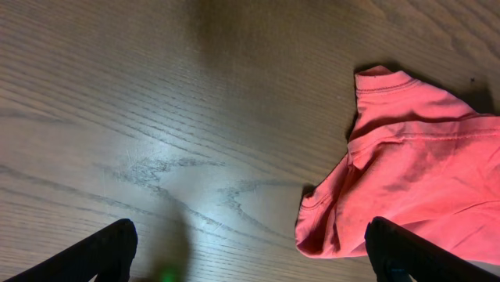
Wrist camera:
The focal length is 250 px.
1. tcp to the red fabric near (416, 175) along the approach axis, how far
13.5 centimeters
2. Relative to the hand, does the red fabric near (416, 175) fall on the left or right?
Right
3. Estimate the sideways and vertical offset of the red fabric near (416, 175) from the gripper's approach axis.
Right 16.0 centimeters and down 6.5 centimeters
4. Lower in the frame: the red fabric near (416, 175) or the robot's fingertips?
The robot's fingertips
